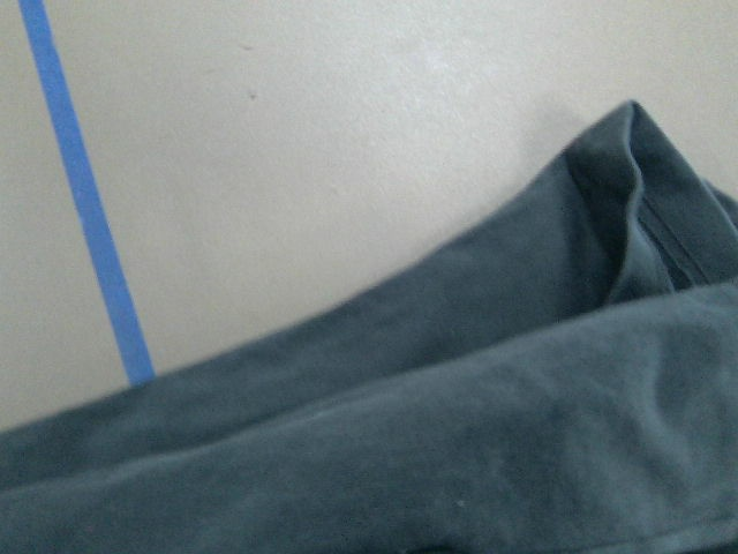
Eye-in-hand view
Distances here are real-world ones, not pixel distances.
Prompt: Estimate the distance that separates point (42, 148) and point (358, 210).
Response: 12.8 cm

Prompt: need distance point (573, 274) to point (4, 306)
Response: 20.8 cm

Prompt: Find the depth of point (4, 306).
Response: 19.8 cm

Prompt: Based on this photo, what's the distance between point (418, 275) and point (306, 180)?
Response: 5.6 cm

